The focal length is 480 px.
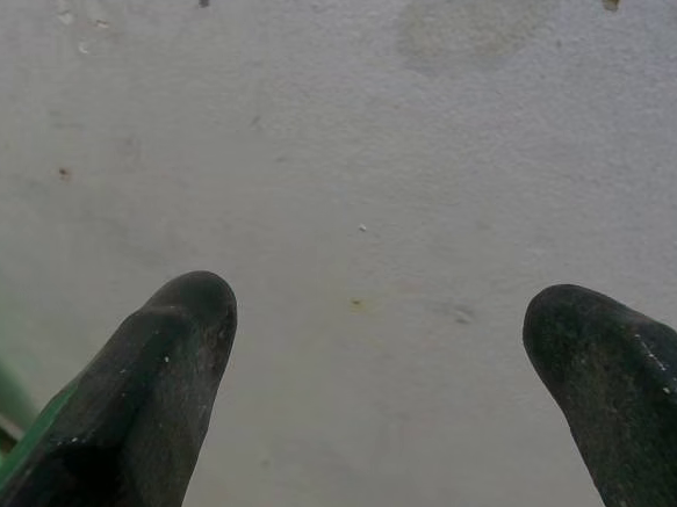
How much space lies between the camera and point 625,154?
0.742 feet

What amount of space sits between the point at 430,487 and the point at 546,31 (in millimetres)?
334

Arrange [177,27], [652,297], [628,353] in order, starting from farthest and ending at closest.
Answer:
[177,27] > [652,297] > [628,353]

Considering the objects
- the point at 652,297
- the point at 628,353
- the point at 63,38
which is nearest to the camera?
the point at 628,353

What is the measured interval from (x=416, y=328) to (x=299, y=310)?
0.097 metres

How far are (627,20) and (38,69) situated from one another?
17.84 inches

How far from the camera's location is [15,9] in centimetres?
40.6

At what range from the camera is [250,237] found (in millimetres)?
367

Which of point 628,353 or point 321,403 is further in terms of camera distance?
point 321,403

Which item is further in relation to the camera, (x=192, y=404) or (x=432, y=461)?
(x=432, y=461)

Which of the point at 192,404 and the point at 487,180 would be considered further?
the point at 487,180

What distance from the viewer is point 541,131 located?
240 mm

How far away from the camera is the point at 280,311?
0.381m

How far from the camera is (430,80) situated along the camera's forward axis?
25.9cm

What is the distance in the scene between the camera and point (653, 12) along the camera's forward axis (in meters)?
0.203

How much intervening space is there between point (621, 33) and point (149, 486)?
252 millimetres

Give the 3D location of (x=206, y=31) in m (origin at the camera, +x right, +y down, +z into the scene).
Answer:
(-0.089, -0.150, 0.318)

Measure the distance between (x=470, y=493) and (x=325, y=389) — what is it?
13.8cm

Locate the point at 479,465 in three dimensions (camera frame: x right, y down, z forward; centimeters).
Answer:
(10.4, 15.7, 33.9)

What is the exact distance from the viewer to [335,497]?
1.439ft

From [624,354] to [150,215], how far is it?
0.409 m

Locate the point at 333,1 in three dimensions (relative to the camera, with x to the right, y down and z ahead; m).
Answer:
(-0.003, -0.145, 0.270)

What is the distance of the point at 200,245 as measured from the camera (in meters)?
0.399
